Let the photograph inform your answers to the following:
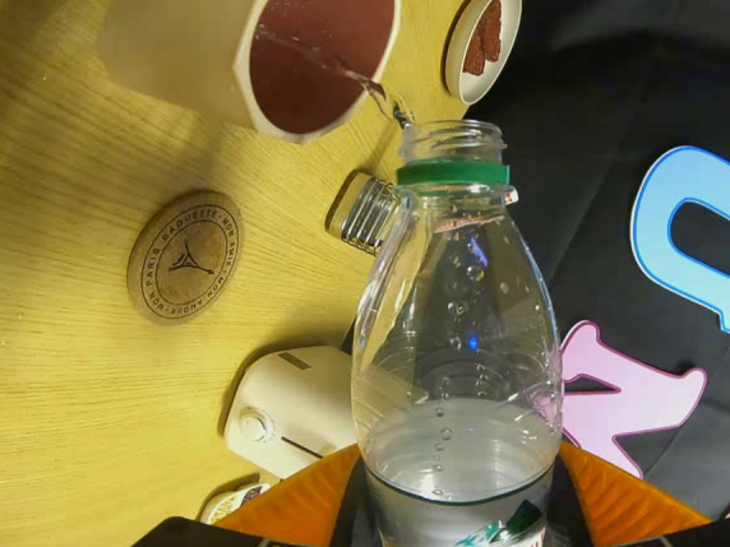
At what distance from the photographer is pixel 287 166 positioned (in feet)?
1.018

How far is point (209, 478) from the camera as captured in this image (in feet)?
1.292

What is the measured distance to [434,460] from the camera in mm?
95

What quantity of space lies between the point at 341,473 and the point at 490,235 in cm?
9.5

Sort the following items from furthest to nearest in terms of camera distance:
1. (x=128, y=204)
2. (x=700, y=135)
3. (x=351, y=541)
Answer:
(x=700, y=135)
(x=128, y=204)
(x=351, y=541)

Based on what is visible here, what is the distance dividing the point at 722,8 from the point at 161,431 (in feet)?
4.136

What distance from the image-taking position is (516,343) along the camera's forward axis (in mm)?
95

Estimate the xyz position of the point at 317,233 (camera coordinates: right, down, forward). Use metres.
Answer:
(-0.047, -0.043, 0.398)

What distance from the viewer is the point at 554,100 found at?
0.636 m

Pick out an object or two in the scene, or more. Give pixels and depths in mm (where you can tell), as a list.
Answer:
- round light-wood table (21, 332)
- clear plastic water bottle (457, 370)
- round cork coaster (186, 256): 251 mm
- small white dish (483, 41): 478 mm
- ribbed clear bottle cap (366, 213)
- cream cup (250, 38): 85 mm

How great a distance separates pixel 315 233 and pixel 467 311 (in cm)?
31.2

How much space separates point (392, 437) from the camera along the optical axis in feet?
0.333

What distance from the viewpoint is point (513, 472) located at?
92 millimetres

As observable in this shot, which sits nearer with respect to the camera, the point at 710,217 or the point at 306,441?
the point at 306,441

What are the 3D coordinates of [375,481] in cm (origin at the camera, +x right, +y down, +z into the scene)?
(0.0, 6.8, 10.7)

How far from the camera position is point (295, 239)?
14.44 inches

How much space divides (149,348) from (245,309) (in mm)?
103

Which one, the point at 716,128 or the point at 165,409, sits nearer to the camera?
the point at 165,409
